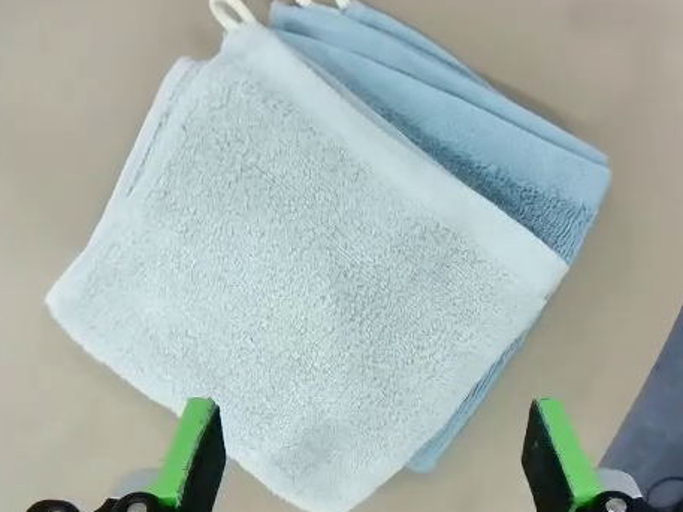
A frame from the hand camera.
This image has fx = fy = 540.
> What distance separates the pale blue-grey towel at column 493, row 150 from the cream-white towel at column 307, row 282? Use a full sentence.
A string stretched from the pale blue-grey towel at column 493, row 150 to the cream-white towel at column 307, row 282 would measure 10.0 cm.
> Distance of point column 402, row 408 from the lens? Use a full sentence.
Point column 402, row 408 is at a depth of 24.2 cm.
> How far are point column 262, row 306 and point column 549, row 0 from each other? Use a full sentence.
Going straight from point column 262, row 306 to point column 549, row 0 covers 20.8 cm.
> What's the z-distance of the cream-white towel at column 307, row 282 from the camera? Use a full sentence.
Looking through the camera, the cream-white towel at column 307, row 282 is about 23.8 cm away.
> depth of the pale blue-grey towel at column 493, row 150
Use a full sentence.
Measured from the camera, the pale blue-grey towel at column 493, row 150 is 22.3 cm away.
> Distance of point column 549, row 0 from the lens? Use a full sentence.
The distance from the camera to point column 549, row 0 is 24.1 cm.
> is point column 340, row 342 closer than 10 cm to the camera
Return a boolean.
False
